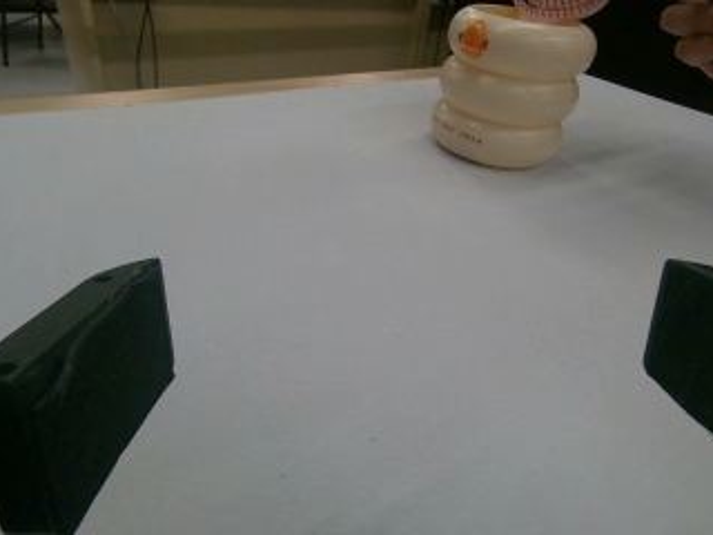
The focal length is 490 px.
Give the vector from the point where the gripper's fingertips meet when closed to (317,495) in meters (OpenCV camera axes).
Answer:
(-0.022, 0.067, 0.034)

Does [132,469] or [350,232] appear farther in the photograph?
[350,232]

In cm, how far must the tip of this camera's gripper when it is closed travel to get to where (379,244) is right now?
15.2

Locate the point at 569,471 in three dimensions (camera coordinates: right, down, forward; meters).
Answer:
(0.072, 0.069, 0.162)

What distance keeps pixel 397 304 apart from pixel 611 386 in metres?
0.095

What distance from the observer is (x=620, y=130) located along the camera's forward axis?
477 millimetres

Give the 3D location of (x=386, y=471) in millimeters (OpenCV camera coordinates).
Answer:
(10, 65, 154)

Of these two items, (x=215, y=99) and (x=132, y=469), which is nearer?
(x=132, y=469)

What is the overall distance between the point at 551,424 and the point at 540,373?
0.082ft

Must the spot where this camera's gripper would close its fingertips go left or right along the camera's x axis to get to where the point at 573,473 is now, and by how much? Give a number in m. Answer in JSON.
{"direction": "right", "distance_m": 0.063}

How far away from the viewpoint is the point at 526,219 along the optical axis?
304mm

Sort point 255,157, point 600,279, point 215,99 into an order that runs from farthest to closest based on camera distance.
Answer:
1. point 215,99
2. point 255,157
3. point 600,279

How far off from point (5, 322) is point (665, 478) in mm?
247

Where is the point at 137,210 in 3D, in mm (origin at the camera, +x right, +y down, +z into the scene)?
(-119, -31, 262)

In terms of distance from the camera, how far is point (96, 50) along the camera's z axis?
1340 millimetres

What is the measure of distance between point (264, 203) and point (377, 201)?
70mm

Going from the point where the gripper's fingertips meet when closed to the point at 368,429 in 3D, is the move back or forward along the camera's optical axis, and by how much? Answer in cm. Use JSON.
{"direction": "forward", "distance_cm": 5.5}

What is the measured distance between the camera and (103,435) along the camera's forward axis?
0.068 m

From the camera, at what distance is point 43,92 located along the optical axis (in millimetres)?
2266

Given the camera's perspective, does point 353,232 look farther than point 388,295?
Yes

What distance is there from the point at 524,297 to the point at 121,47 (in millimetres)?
1501

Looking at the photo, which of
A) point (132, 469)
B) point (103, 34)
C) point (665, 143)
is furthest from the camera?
point (103, 34)

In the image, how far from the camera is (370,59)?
5.984 ft

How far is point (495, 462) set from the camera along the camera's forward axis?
0.161 m

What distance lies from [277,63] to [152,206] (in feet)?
5.003

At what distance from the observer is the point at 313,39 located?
65.40 inches

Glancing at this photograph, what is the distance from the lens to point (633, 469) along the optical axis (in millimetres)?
165
